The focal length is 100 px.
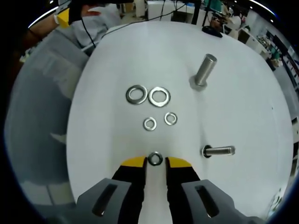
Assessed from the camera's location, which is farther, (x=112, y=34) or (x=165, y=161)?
(x=112, y=34)

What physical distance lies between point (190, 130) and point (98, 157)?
5.58 inches

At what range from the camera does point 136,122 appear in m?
0.14

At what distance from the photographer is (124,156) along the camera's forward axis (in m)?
0.12

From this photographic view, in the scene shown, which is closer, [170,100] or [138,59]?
[170,100]

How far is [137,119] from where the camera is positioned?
0.14m

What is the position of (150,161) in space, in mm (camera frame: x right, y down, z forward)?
(-4, 62, 119)

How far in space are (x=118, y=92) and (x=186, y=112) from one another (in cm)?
11.4

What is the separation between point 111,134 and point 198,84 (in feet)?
0.52

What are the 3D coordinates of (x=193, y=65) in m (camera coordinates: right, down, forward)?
(0.087, -0.103, 0.179)

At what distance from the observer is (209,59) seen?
100mm

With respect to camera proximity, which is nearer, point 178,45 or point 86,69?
point 86,69

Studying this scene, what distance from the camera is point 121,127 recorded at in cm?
13.6

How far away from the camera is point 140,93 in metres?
0.15

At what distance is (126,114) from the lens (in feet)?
0.47

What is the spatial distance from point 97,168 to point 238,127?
9.66 inches

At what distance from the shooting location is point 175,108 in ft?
0.47
